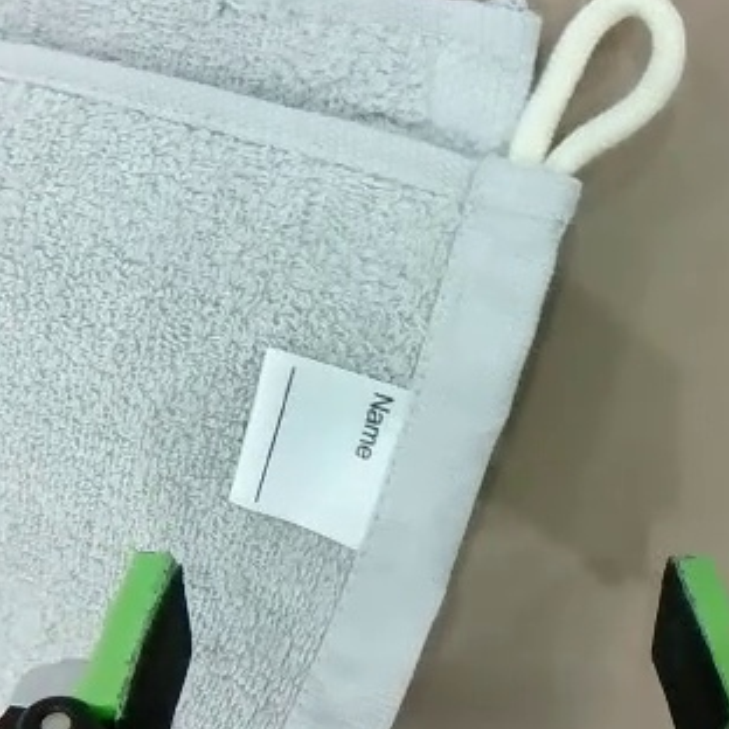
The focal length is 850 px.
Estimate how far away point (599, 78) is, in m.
0.137
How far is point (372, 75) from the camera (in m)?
0.138
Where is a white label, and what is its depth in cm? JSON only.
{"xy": [323, 424], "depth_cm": 15.3}
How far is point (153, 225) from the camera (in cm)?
14.8
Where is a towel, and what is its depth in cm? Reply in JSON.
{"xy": [10, 283], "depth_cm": 15.3}
